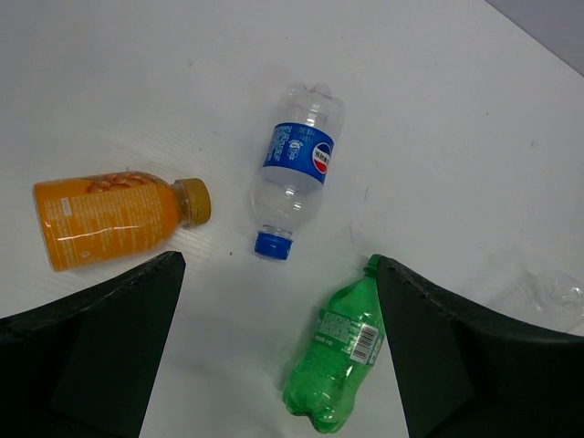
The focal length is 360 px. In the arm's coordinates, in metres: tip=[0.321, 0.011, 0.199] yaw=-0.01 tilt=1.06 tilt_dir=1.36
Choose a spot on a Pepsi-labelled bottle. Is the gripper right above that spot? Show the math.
Pepsi-labelled bottle: at (286, 195)
Spot straight below the gripper: (214, 268)
Gap right in the picture ≈ 0.051 m
Gap up in the picture ≈ 0.061 m
Picture right, in the arm's axes = (cos(yaw), sin(yaw)) = (cos(-0.01), sin(-0.01)) = (1.000, -0.010)
Picture up, in the arm's axes = (-sin(yaw), cos(yaw)) = (0.010, 1.000)
Move = gap right × picture right + gap up × picture up = 0.051 × (1.000, -0.010) + 0.061 × (0.010, 1.000) = (0.052, 0.060) m
Goal = tip + move = (0.321, 0.011) + (0.052, 0.060) = (0.373, 0.071) m
Distance to move = √(0.052² + 0.060²) = 0.079 m
Lined up (within 0.02 m)? 0.079 ≥ 0.02, so no
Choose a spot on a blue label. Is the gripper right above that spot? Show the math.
Blue label: at (301, 148)
Spot straight below the gripper: (214, 268)
Gap right in the picture ≈ 0.058 m
Gap up in the picture ≈ 0.099 m
Picture right, in the arm's axes = (cos(yaw), sin(yaw)) = (cos(-0.01), sin(-0.01)) = (1.000, -0.010)
Picture up, in the arm's axes = (-sin(yaw), cos(yaw)) = (0.010, 1.000)
Move = gap right × picture right + gap up × picture up = 0.058 × (1.000, -0.010) + 0.099 × (0.010, 1.000) = (0.059, 0.098) m
Goal = tip + move = (0.321, 0.011) + (0.059, 0.098) = (0.380, 0.109) m
Distance to move = √(0.059² + 0.098²) = 0.114 m
Lined up (within 0.02 m)? 0.114 ≥ 0.02, so no
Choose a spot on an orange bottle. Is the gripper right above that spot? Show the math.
Orange bottle: at (100, 218)
Spot straight below the gripper: (214, 268)
Gap right in the picture ≈ -0.085 m
Gap up in the picture ≈ 0.030 m
Picture right, in the arm's axes = (cos(yaw), sin(yaw)) = (cos(-0.01), sin(-0.01)) = (1.000, -0.010)
Picture up, in the arm's axes = (-sin(yaw), cos(yaw)) = (0.010, 1.000)
Move = gap right × picture right + gap up × picture up = -0.085 × (1.000, -0.010) + 0.030 × (0.010, 1.000) = (-0.085, 0.031) m
Goal = tip + move = (0.321, 0.011) + (-0.085, 0.031) = (0.236, 0.042) m
Distance to move = √((-0.085)² + 0.031²) = 0.090 m
Lined up (within 0.02 m)? 0.090 ≥ 0.02, so no
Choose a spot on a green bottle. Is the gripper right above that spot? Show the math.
Green bottle: at (323, 383)
Spot straight below the gripper: (214, 268)
Gap right in the picture ≈ 0.087 m
Gap up in the picture ≈ -0.095 m
Picture right, in the arm's axes = (cos(yaw), sin(yaw)) = (cos(-0.01), sin(-0.01)) = (1.000, -0.010)
Picture up, in the arm's axes = (-sin(yaw), cos(yaw)) = (0.010, 1.000)
Move = gap right × picture right + gap up × picture up = 0.087 × (1.000, -0.010) + (-0.095) × (0.010, 1.000) = (0.086, -0.096) m
Goal = tip + move = (0.321, 0.011) + (0.086, -0.096) = (0.407, -0.085) m
Distance to move = √(0.086² + (-0.096)²) = 0.129 m
Lined up (within 0.02 m)? 0.129 ≥ 0.02, so no
